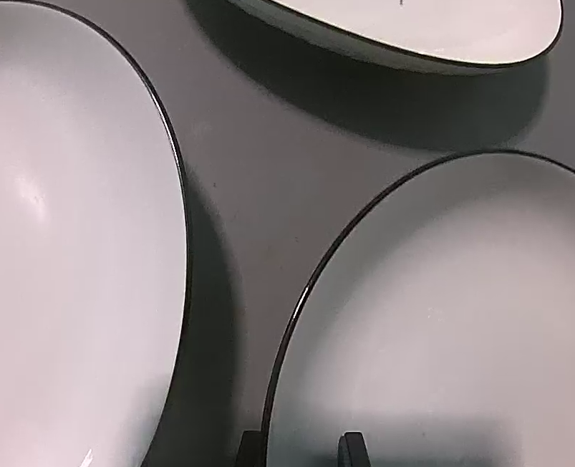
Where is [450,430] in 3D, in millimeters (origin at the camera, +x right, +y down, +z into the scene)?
(46, 53, 106)

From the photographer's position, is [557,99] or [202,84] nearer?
[202,84]

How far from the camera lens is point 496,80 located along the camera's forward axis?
133 millimetres

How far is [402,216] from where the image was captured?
0.101m

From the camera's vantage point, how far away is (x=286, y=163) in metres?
0.108

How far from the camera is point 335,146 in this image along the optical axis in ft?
0.368

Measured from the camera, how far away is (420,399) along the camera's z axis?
10.6 cm

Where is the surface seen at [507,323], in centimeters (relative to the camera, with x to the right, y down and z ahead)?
(6.4, 2.4, 11.5)

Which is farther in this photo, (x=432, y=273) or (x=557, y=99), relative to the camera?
(x=557, y=99)

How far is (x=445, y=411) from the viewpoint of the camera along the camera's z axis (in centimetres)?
10.7

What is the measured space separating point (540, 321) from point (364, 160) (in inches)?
2.84

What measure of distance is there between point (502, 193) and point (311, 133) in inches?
2.05

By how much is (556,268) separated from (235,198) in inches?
3.78

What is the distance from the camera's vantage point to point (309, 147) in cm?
11.0

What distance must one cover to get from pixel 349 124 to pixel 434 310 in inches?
2.14

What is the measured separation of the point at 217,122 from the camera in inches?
4.19

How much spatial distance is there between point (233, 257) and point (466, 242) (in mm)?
61

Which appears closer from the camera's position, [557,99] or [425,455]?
[425,455]

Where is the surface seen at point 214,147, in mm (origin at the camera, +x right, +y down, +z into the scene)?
(-17, -21, 105)

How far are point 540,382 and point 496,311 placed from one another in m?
0.029

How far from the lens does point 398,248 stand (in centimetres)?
10.4
